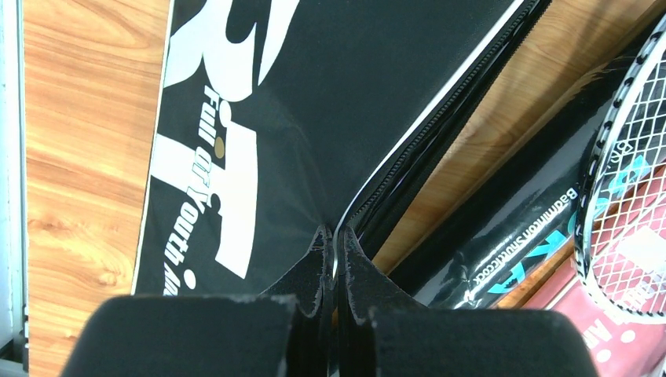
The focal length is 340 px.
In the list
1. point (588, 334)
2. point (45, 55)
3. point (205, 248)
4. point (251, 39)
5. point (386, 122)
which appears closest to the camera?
point (386, 122)

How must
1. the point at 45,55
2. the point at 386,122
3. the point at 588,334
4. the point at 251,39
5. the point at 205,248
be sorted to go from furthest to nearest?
the point at 588,334, the point at 45,55, the point at 205,248, the point at 251,39, the point at 386,122

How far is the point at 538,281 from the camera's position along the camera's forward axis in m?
0.285

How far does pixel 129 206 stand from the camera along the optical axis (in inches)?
10.50

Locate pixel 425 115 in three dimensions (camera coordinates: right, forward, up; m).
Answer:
(0.032, 0.128, 0.029)

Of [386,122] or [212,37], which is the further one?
[212,37]

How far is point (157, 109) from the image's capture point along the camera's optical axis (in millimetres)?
230

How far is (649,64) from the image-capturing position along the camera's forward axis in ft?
0.544

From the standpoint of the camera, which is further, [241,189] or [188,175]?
[188,175]

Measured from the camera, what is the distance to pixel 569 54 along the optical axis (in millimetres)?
223

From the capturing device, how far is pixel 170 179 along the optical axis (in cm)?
20.9

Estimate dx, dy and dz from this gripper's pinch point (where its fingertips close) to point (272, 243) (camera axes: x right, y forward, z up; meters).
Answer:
(-0.032, 0.020, -0.008)

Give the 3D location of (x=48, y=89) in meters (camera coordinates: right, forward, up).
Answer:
(-0.204, 0.235, 0.072)

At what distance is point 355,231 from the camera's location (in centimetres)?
13.9

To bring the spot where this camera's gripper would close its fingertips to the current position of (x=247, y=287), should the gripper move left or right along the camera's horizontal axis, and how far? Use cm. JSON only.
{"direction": "left", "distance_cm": 4.9}

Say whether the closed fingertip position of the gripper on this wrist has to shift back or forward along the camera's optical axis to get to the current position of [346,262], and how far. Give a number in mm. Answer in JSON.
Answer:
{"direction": "back", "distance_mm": 49}

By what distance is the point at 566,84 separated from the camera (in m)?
0.230

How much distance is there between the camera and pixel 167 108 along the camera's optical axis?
0.686 feet

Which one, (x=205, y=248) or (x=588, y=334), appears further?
(x=588, y=334)

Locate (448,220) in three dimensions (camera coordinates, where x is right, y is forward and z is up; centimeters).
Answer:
(7.4, 23.0, -1.9)

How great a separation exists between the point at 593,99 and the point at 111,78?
30.8 cm

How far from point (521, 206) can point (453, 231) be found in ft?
0.141

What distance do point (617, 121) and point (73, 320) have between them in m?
0.441

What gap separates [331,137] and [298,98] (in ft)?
0.094

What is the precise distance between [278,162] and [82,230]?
21.6cm

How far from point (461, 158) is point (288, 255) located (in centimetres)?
15.4

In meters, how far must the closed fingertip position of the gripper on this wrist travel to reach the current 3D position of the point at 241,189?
0.062
